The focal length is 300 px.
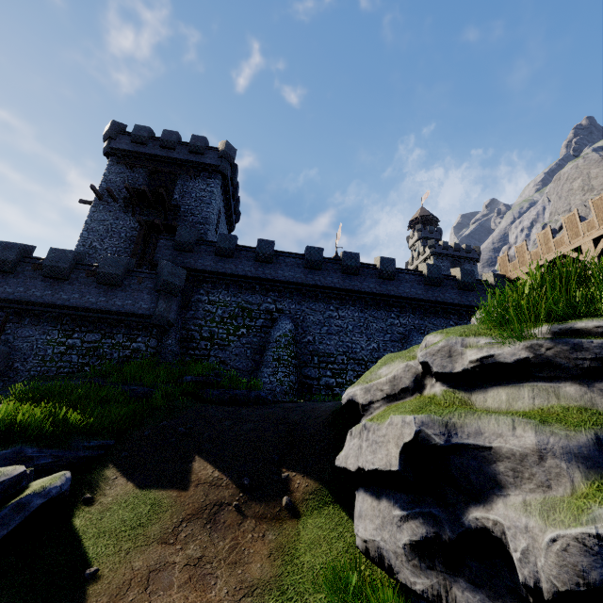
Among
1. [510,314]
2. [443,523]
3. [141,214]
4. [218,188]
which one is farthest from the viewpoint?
[218,188]

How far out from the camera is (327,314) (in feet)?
76.3

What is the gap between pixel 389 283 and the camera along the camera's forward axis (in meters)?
24.4

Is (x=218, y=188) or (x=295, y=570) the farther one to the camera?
(x=218, y=188)

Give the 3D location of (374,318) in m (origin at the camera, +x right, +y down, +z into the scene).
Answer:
(5.74, 1.37, 23.70)

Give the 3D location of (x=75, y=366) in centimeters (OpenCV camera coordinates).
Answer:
(-1274, 370, 1702)

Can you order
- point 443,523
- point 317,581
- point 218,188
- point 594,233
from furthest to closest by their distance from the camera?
point 218,188 > point 594,233 > point 317,581 > point 443,523

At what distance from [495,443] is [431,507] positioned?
1.43 m

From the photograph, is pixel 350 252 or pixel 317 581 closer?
pixel 317 581

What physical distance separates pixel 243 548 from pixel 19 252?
20.8 meters

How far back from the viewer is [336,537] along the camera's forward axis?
7.37m

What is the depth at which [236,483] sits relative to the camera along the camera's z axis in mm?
8930

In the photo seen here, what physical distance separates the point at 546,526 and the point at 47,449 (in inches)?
449

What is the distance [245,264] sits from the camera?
23094 mm

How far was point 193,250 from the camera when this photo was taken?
22.8 metres

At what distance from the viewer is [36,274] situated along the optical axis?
17.9m

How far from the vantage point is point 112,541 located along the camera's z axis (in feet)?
21.7

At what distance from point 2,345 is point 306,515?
60.6ft

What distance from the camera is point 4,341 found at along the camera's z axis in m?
16.9

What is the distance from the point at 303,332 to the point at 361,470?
16797mm

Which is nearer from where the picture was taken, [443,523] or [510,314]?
[443,523]

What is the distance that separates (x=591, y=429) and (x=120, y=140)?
114 ft

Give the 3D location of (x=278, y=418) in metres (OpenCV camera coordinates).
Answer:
(-0.96, 4.88, 12.55)
